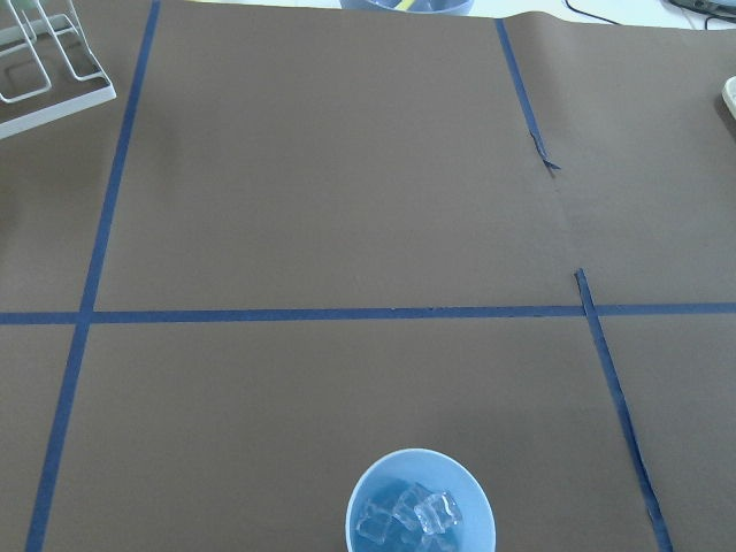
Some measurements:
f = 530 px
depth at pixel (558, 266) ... 46.8cm
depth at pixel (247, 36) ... 58.6cm
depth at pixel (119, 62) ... 54.5cm
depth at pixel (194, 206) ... 46.3cm
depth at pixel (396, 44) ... 60.5cm
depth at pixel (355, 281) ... 44.0cm
